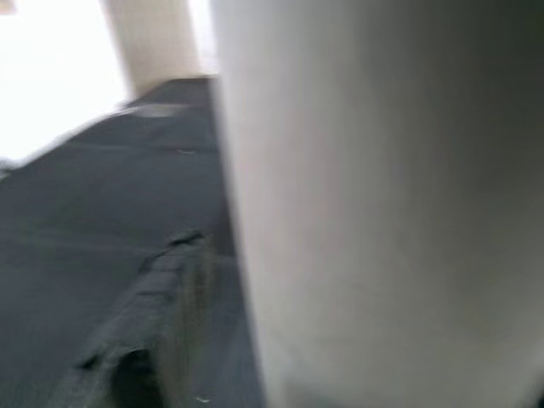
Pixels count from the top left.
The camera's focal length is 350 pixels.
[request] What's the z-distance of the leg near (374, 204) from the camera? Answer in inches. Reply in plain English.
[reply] Its depth is about 1.8 inches.
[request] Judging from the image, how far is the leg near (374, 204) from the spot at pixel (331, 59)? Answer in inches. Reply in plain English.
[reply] approx 0.8 inches
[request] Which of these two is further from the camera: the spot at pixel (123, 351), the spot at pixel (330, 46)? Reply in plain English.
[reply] The spot at pixel (123, 351) is more distant.
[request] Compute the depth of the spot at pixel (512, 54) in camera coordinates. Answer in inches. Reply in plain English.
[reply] Roughly 1.3 inches.
